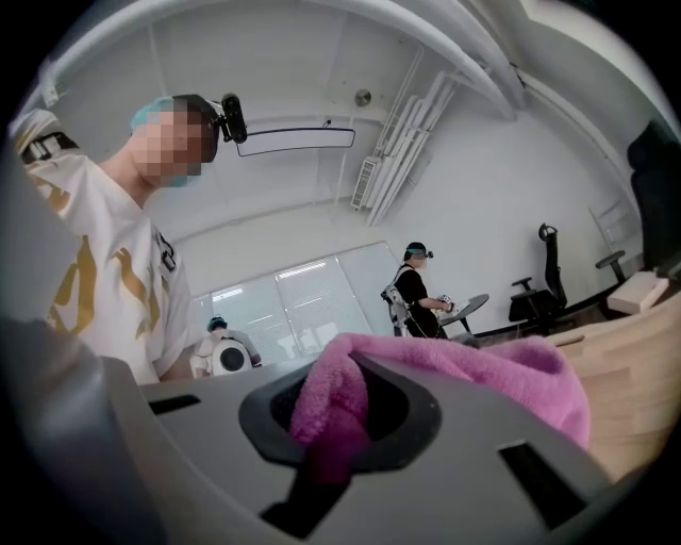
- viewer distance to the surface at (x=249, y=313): 2.10 m
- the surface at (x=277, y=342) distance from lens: 2.06 m
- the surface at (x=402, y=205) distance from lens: 2.70 m
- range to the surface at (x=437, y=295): 2.47 m
